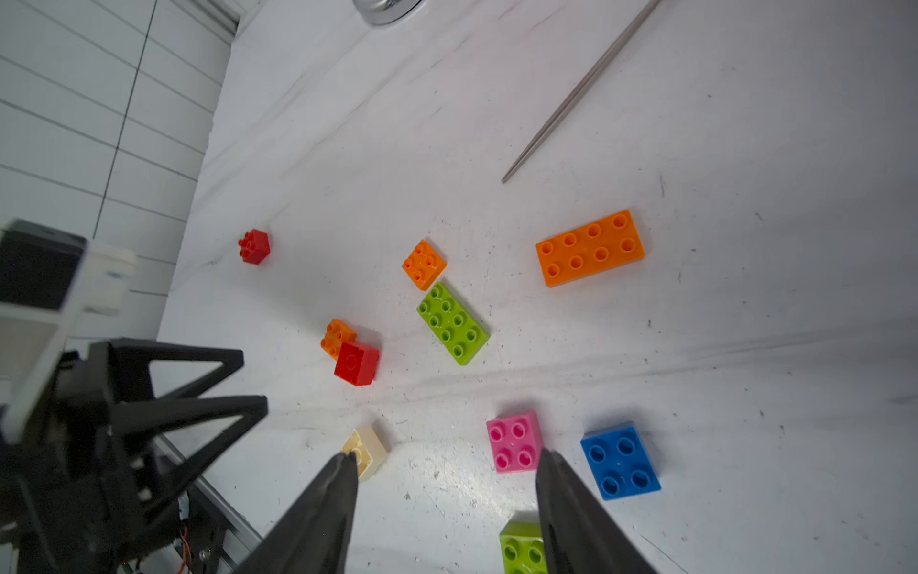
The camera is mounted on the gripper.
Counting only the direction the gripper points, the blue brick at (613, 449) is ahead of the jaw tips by 6.6 cm.
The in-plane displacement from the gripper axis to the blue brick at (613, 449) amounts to 9.6 cm to the right and 7.4 cm down.
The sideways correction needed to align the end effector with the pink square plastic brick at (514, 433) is 4.4 cm to the right.
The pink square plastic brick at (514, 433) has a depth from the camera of 21.3 cm.
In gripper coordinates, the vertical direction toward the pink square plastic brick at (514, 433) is down.
